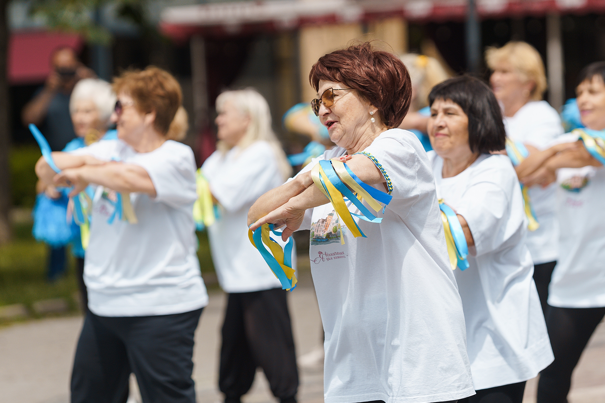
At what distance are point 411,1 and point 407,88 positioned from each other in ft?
100

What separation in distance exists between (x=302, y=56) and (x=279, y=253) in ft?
158

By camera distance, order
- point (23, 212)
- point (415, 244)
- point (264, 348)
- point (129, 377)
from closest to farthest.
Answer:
point (415, 244) < point (129, 377) < point (264, 348) < point (23, 212)

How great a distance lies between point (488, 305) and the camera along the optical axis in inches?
280

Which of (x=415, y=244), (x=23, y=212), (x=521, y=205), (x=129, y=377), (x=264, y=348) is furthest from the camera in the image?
(x=23, y=212)

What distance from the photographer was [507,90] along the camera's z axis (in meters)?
10.8

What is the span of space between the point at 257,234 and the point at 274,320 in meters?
5.44

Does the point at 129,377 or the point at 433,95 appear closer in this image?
the point at 433,95

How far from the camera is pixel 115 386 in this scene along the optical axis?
833 centimetres

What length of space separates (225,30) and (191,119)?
6.88 metres

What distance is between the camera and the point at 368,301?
19.6 ft

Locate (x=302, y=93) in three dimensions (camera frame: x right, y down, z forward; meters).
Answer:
(-0.01, -2.85, 53.53)

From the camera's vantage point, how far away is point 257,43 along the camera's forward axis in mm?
49807

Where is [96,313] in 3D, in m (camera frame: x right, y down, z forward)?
(-0.84, 0.45, 8.29)

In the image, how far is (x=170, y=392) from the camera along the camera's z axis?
316 inches

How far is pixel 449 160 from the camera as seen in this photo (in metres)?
7.52

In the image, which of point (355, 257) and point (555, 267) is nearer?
point (355, 257)

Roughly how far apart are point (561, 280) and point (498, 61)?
7.99 feet

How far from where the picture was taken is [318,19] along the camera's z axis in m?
39.2

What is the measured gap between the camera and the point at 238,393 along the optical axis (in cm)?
1131

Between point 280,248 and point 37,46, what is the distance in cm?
4055

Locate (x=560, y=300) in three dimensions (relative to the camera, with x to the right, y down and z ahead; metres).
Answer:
(1.10, 0.42, 8.73)

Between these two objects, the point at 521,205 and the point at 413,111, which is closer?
the point at 521,205
